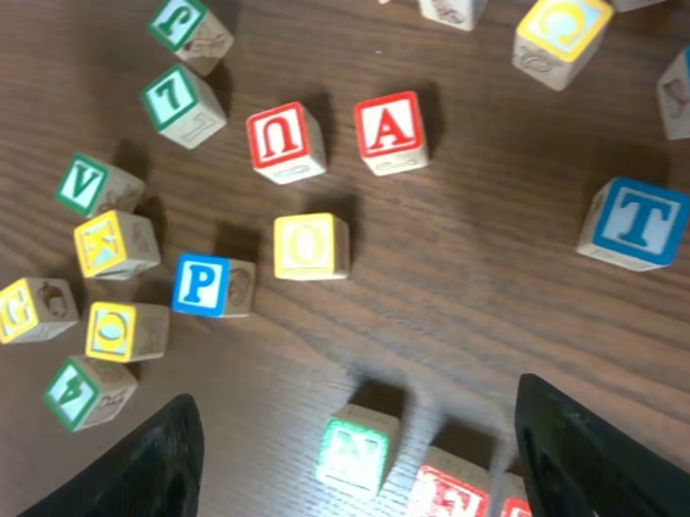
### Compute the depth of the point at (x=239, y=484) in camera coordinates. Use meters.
approximately 0.253 meters

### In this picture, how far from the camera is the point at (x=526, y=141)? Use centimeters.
approximately 23.0 centimeters

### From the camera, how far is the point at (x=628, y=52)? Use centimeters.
approximately 22.1 centimeters

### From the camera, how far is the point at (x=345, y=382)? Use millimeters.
approximately 243 millimeters

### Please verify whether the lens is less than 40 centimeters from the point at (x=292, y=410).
yep

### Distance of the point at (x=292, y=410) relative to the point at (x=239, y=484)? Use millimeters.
approximately 52 millimeters

